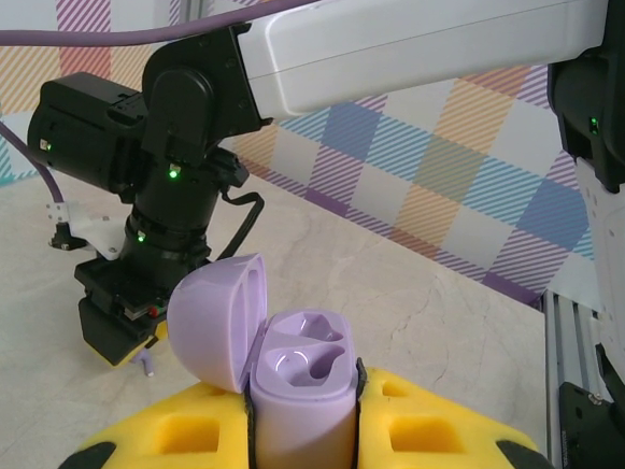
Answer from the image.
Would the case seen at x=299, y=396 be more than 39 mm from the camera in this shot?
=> yes
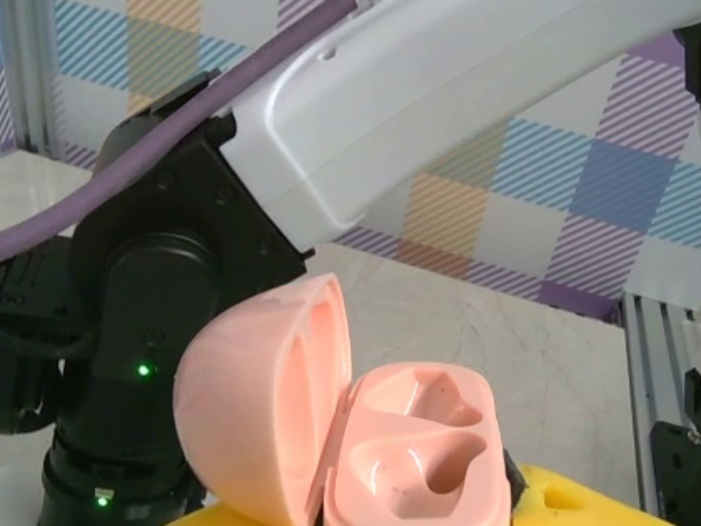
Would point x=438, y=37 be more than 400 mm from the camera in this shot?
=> no
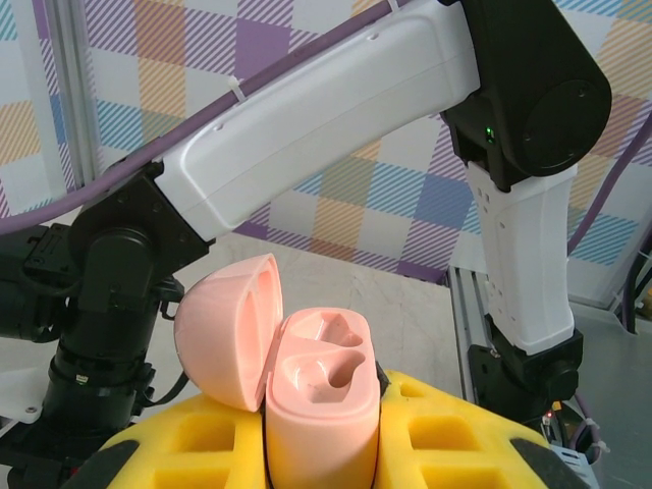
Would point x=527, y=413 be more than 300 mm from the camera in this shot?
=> yes
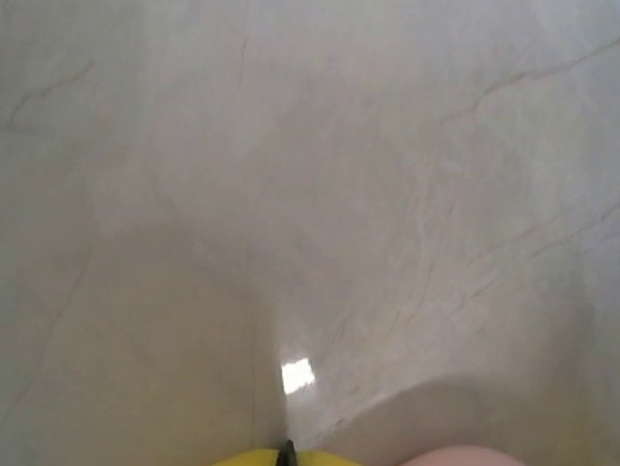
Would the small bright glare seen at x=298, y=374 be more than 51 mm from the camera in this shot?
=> yes
